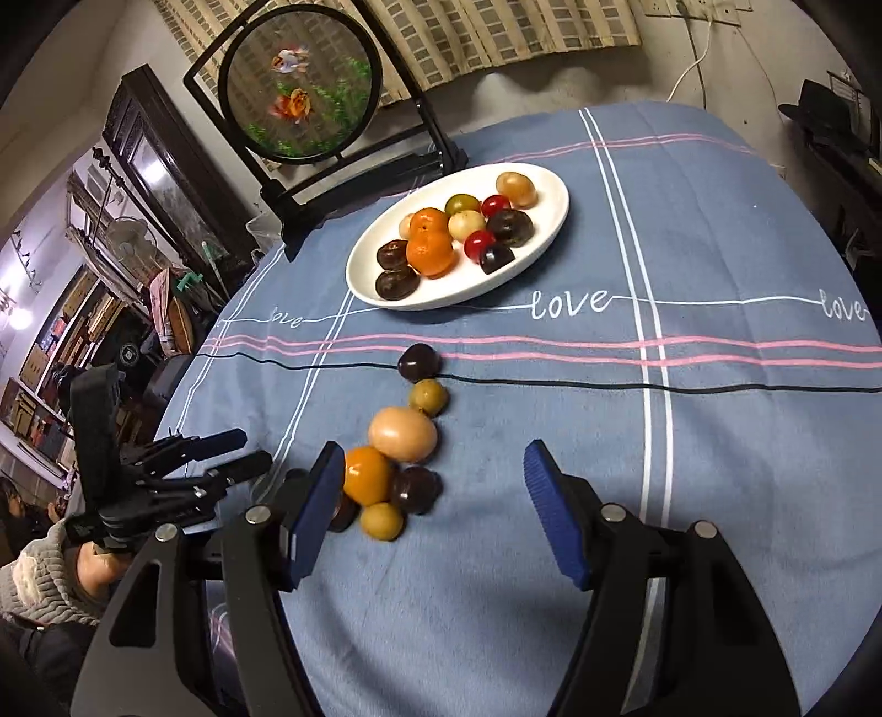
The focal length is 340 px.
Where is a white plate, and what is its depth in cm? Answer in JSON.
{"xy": [479, 282], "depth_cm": 25.6}
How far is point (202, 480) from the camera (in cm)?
17.1
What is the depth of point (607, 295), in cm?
22.8
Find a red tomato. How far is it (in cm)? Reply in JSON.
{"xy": [482, 237], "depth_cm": 29.4}
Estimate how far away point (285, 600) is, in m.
0.192
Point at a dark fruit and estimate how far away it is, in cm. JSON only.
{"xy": [396, 284], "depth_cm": 32.0}
